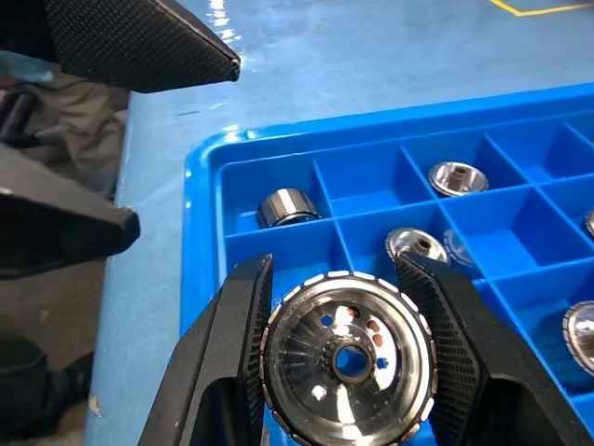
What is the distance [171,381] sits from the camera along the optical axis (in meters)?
0.061

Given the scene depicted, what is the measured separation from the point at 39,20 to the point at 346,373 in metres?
0.110

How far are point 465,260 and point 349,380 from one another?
4.85 inches

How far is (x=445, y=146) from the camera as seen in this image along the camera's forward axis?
231 mm

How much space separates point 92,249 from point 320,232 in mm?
126

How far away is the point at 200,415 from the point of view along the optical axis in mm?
57

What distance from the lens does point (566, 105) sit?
0.751 feet

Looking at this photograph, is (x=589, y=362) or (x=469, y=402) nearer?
(x=469, y=402)

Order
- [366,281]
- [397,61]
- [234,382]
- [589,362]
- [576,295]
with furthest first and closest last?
[397,61], [576,295], [589,362], [366,281], [234,382]

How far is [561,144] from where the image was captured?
243mm

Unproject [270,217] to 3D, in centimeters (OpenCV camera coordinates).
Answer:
(-1.4, -0.3, 19.8)

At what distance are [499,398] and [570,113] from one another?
244mm

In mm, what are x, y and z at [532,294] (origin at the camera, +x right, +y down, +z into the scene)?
(115, 35, 180)

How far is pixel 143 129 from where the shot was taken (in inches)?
13.00

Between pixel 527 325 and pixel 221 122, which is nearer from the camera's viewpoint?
pixel 527 325

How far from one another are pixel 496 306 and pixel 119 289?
19.9 centimetres

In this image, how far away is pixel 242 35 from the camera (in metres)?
0.450

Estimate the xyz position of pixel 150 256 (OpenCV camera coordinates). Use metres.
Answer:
(-0.092, 0.021, 0.231)

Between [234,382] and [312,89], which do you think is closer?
[234,382]

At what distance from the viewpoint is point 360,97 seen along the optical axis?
35.3 centimetres

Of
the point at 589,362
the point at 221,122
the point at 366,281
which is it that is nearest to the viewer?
the point at 366,281

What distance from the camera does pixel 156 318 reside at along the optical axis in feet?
0.665
